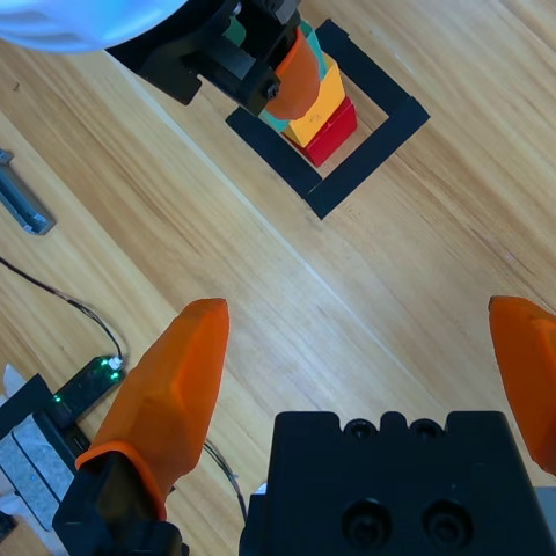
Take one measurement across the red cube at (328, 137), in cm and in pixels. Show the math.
Real size: about 4.4 cm
Opposite edges: (308, 160), (355, 107)
Apparent size = sqrt((355 - 308)^2 + (160 - 107)^2) = 71 px
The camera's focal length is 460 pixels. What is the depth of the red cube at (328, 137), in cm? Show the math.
Depth = focal length * real size / apparent size = 460 * 4.4 / 71 = 28.5 cm
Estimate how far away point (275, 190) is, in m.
0.32
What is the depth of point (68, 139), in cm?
33.6
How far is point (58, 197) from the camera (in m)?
0.34
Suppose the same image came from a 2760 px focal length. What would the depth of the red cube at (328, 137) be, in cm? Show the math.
Depth = focal length * real size / apparent size = 2760 * 4.4 / 71 = 171.0 cm
